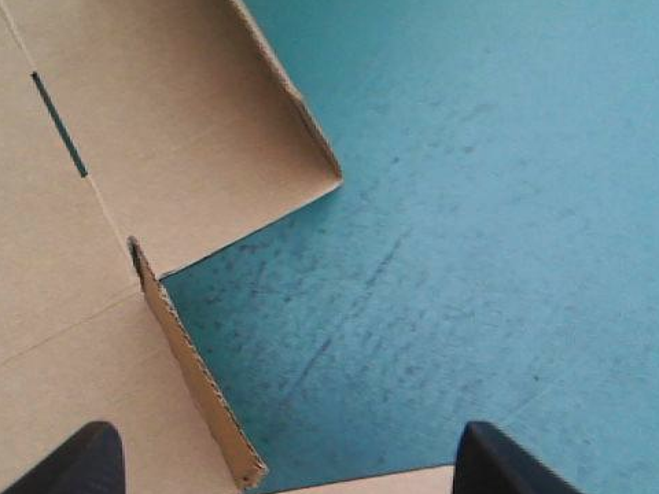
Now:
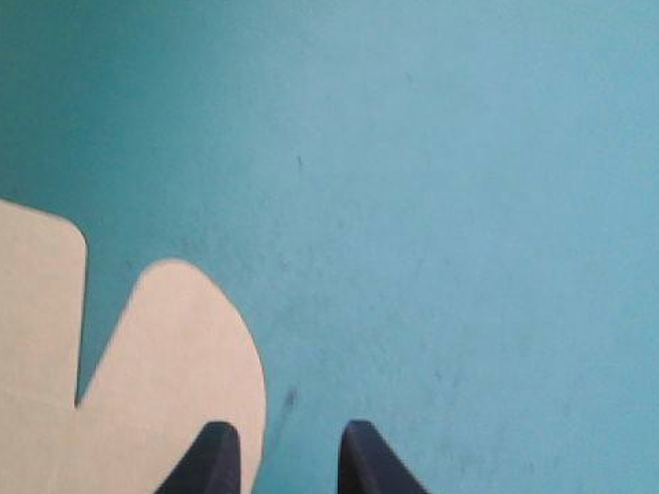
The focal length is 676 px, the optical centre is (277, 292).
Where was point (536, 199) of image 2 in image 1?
out of view
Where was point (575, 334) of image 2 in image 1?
out of view
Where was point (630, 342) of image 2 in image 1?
out of view
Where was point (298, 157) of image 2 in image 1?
out of view
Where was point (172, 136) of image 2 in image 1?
[617, 211]
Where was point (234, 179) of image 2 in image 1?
out of view
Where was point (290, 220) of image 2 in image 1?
out of view
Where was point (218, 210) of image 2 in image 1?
out of view
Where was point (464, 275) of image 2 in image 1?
out of view
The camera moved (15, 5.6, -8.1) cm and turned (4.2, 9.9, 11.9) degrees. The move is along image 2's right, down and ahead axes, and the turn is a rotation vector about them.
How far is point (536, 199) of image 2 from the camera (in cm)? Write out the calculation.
In image 1: out of view, so can't triangulate
Depth by eye ~ 40.6 cm
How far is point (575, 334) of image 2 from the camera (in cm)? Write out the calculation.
In image 1: out of view, so can't triangulate
Depth by eye ~ 38.6 cm
